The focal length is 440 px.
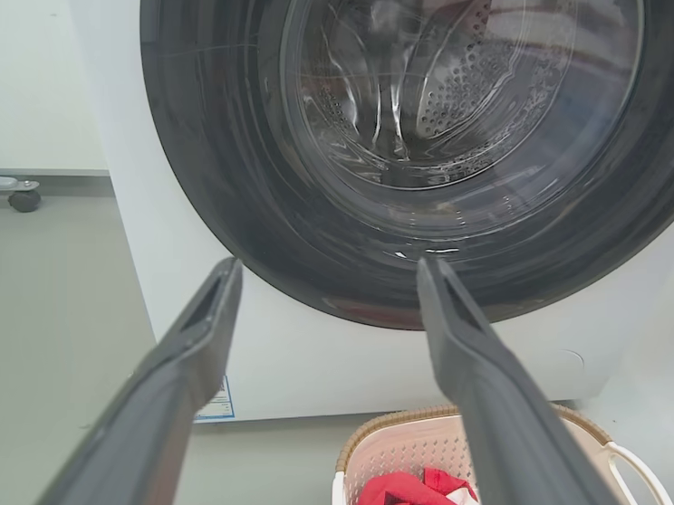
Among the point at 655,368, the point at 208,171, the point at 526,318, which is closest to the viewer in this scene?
the point at 208,171

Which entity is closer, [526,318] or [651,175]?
[651,175]

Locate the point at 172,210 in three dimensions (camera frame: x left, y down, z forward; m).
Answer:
(0.151, -0.039, 0.406)

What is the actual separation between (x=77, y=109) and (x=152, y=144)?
2.742ft

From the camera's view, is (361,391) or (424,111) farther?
(361,391)

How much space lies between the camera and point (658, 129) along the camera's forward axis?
38.2cm

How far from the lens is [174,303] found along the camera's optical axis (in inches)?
18.23

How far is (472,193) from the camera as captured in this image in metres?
0.448

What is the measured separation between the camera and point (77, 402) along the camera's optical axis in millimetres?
624

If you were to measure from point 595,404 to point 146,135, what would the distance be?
0.719 m

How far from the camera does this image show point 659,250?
0.483 meters

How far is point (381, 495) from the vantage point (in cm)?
41.7

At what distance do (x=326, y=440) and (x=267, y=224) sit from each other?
0.351 m

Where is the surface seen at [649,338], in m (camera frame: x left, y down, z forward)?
(-0.569, 0.158, 0.802)

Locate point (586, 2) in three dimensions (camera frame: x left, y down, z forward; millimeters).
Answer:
(-201, -202, 355)

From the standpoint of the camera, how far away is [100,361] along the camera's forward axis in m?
0.690

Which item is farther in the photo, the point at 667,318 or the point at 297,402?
the point at 667,318

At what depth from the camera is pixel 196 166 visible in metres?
0.360

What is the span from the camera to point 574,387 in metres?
0.616

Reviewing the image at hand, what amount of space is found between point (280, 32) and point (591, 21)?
25.5 centimetres

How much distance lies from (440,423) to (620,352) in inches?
11.18

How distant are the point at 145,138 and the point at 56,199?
92.8 cm

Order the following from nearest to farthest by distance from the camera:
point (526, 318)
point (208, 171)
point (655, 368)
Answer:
1. point (208, 171)
2. point (526, 318)
3. point (655, 368)
